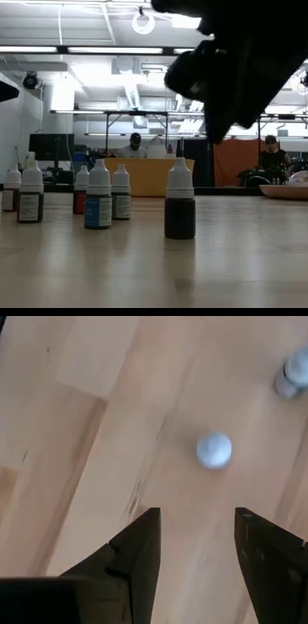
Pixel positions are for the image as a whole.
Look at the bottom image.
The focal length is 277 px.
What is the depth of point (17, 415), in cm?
19.5
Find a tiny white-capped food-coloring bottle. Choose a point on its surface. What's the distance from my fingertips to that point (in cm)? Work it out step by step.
Where the fingertips would meet: at (200, 518), depth ≈ 10.9 cm
Tiny white-capped food-coloring bottle: at (214, 451), depth ≈ 13.1 cm
Forward = object depth − fingertip depth = 13.1 − 10.9 = 2.2 cm
Right of the fingertips ≈ 0.9 cm
Down from the fingertips ≈ -2.8 cm
Total distance = √(forward² + right² + down²) = √(2.2² + 0.9² + (-2.8)²) = 3.7 cm
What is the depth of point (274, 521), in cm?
16.8
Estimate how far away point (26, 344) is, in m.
0.19
